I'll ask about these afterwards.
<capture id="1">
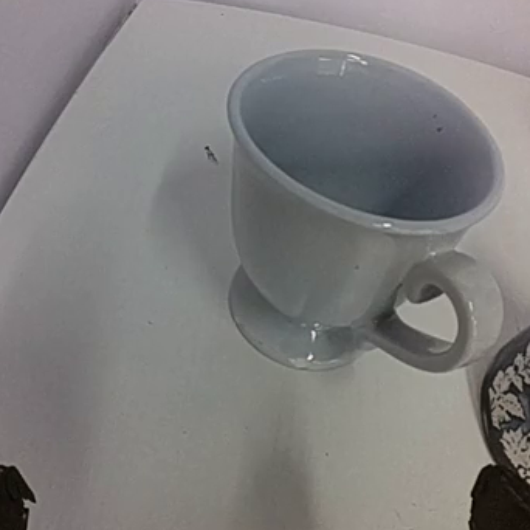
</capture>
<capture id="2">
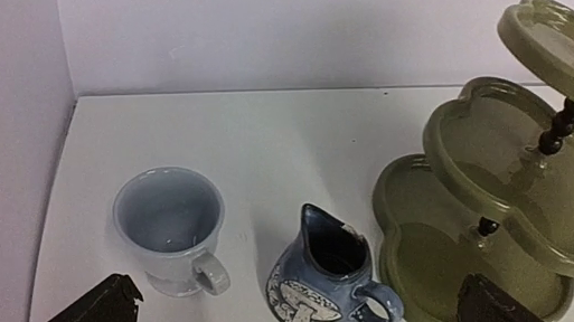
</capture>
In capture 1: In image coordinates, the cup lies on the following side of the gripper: right.
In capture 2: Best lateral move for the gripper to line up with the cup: left.
